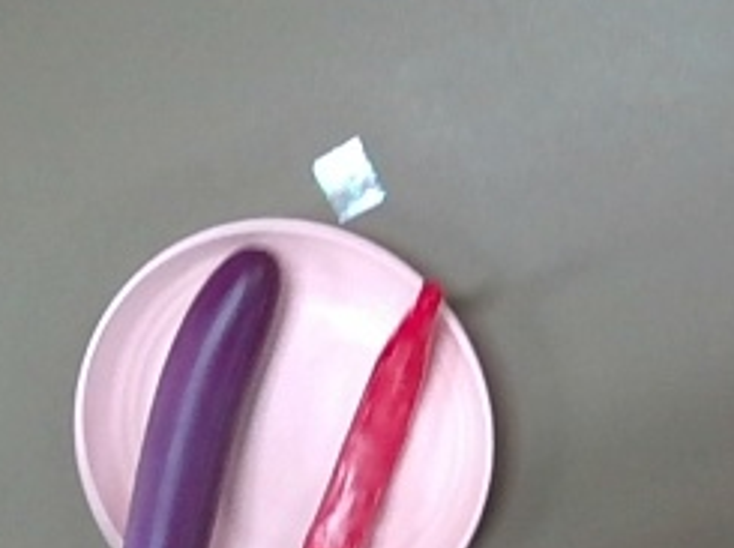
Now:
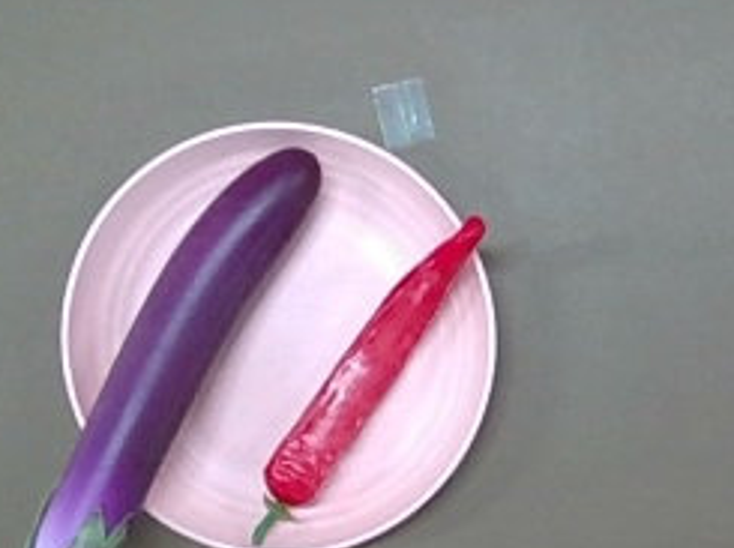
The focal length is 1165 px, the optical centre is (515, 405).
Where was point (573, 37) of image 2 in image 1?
[497, 58]
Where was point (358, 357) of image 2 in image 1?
[359, 434]
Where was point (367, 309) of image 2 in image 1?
[358, 385]
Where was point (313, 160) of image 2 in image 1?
[266, 254]
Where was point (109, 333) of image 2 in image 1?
[127, 463]
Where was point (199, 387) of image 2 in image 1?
[218, 497]
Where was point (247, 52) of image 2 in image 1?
[184, 156]
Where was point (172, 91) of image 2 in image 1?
[125, 212]
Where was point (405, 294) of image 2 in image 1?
[387, 366]
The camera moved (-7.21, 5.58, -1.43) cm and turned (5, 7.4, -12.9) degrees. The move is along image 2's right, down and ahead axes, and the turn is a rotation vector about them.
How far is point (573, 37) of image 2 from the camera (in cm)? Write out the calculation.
Same point in image 1: (497, 58)
Lens distortion: small
With the camera's turn undone = (497, 58) rotated by (-5, -7.4, 12.9) degrees = (414, 152)
Disparity in x = 414 - 573 = -159 px
Pixels from centre = 414 - 515 = -101 px
Depth = (focal length · move right - pixels from centre · move ahead) / disparity = (1165 · (-7.21) - (-101) · (-1.43)) / (-159) = (-8399.65 - 144.43) / (-159) = -8544.08 / (-159) = 53.7 cm
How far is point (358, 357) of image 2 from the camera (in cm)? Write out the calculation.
Same point in image 1: (359, 434)
Lens distortion: small
With the camera's turn undone = (359, 434) rotated by (-5, -7.4, 12.9) degrees = (188, 484)
Disparity in x = 188 - 358 = -170 px
Pixels from centre = 188 - 515 = -327 px
Depth = (focal length · move right - pixels from centre · move ahead) / disparity = (1165 · (-7.21) - (-327) · (-1.43)) / (-170) = (-8399.65 - 467.61) / (-170) = -8867.26 / (-170) = 52.2 cm
